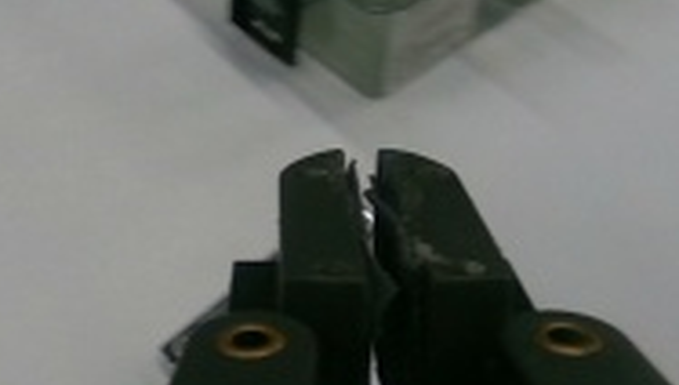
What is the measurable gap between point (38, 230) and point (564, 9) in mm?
173

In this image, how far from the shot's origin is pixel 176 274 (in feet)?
0.608

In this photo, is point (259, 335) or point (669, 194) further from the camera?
point (669, 194)

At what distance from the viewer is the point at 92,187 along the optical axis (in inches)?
7.97

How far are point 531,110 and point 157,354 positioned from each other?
0.403ft

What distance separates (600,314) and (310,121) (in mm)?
91

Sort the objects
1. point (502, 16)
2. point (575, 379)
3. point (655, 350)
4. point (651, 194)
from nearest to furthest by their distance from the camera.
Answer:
point (575, 379)
point (655, 350)
point (651, 194)
point (502, 16)

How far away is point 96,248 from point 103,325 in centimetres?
2.2

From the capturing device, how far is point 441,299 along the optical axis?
7.7cm

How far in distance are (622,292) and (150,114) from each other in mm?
131

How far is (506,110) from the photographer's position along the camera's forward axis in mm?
225

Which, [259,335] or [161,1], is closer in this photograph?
[259,335]

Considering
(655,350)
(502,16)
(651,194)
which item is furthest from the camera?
(502,16)

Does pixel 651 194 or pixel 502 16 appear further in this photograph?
pixel 502 16

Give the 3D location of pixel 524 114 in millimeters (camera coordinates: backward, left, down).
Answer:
(-224, -51, -21)

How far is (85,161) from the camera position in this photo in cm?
20.8

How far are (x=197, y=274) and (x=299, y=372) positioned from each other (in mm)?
121

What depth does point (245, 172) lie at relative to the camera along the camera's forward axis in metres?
0.207

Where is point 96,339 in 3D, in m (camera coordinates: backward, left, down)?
(-0.173, 0.055, 0.033)

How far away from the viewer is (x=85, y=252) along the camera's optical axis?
189mm

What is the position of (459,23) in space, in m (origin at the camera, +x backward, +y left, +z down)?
(-0.230, -0.034, -0.048)

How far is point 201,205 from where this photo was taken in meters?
0.199

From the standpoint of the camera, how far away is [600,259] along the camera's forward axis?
190mm
